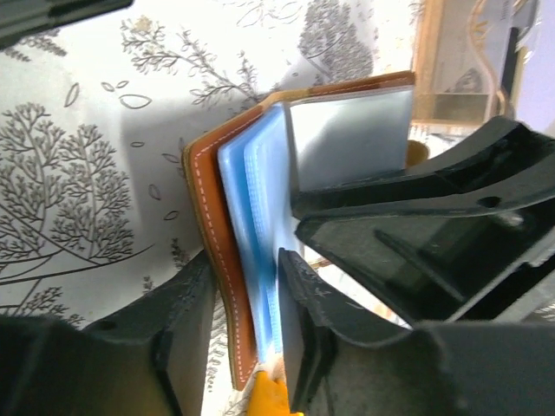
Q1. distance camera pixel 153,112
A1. The camera is separated from pixel 153,112 by 126 mm.

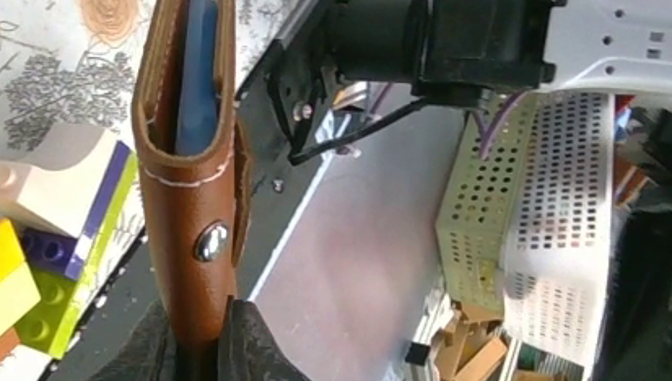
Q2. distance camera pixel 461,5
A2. The camera is separated from pixel 461,5 by 469 mm.

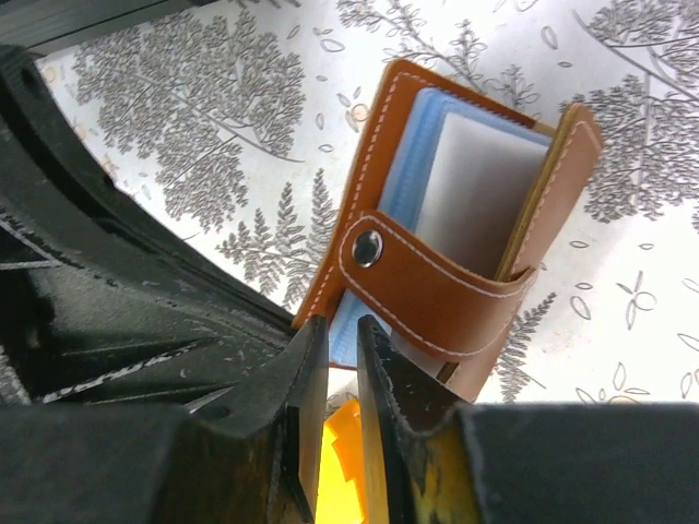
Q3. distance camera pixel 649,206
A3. The camera is separated from pixel 649,206 by 163 mm.

